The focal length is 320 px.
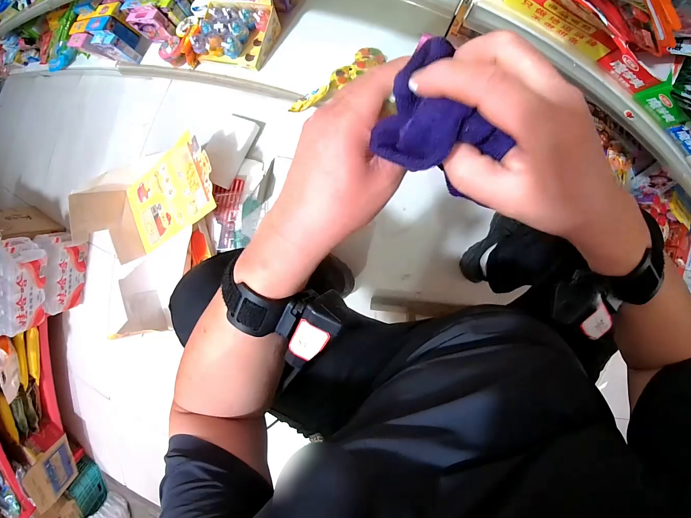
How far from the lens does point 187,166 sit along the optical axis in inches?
27.22

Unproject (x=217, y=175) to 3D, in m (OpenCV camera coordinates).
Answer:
(-0.355, -0.228, 0.804)

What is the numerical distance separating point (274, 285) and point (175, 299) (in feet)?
0.669

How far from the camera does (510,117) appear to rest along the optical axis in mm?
113

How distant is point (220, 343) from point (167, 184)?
0.671 meters

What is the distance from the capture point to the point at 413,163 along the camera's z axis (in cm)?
15.2

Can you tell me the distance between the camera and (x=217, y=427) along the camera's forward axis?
0.235m

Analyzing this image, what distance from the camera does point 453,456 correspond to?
0.628 feet

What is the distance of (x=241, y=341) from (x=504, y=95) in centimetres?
23.6

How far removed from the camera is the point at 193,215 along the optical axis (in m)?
0.729

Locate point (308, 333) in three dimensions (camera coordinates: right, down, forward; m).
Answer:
(-0.029, 0.055, 0.232)

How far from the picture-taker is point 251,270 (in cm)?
21.8

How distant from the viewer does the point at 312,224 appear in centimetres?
19.9

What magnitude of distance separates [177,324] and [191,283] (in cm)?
5.0

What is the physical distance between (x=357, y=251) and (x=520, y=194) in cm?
69.2

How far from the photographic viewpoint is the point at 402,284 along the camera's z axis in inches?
32.74

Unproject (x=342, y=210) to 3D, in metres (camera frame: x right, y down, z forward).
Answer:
(-0.002, -0.030, 0.195)
